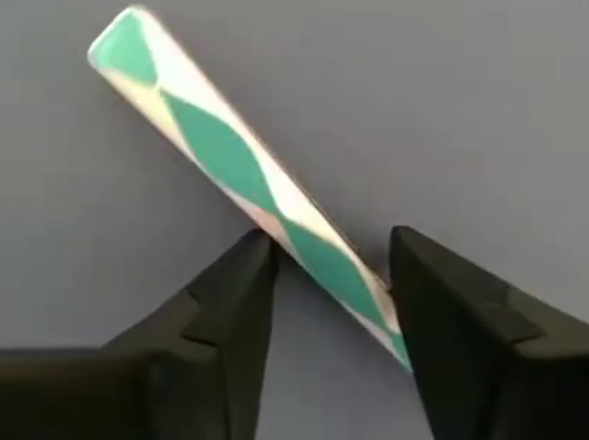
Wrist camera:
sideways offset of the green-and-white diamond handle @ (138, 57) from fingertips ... left by 3.5 centimetres
